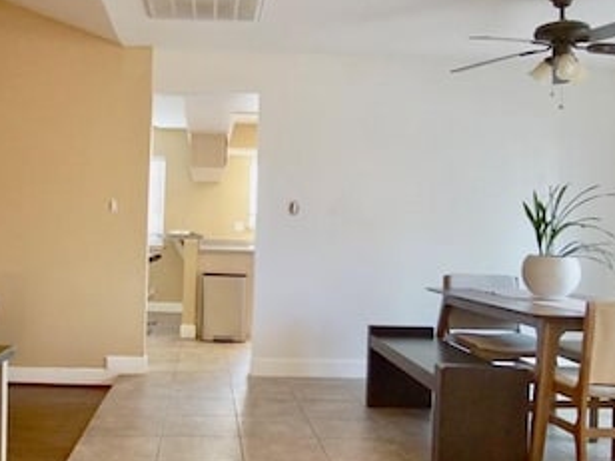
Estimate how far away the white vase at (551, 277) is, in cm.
337.3
